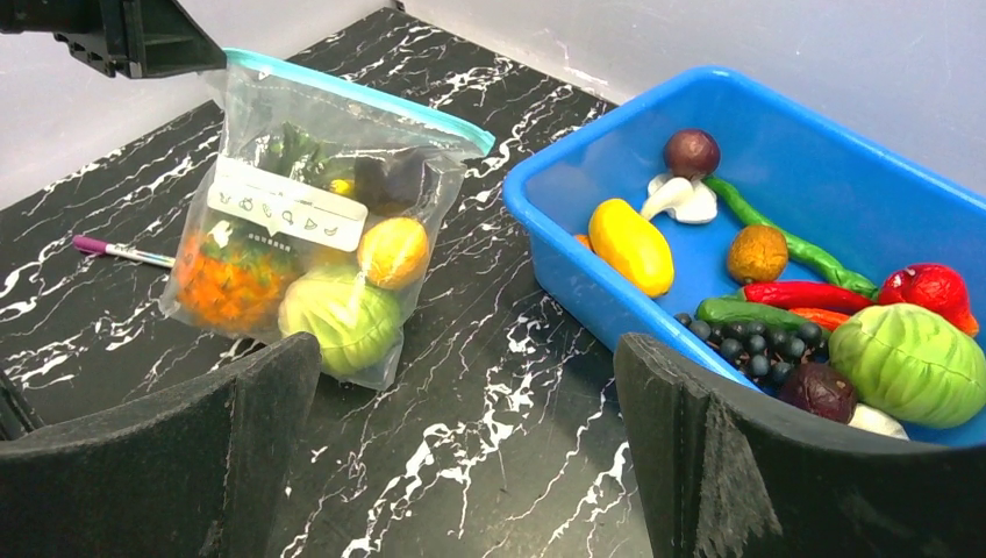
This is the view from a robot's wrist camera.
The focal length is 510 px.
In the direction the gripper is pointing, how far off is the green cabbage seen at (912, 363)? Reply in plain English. The remaining forward travel before the fingers are even with the green cabbage seen at (912, 363) is 9.5 cm.
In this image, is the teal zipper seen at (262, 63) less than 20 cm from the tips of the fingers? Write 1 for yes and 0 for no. 0
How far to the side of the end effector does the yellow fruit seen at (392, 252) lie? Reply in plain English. The lateral move that lines the hand up with the yellow fruit seen at (392, 252) is 6.7 cm left.
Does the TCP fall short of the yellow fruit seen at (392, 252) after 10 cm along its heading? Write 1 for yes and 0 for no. 1
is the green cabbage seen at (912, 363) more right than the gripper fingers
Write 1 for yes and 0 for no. 1
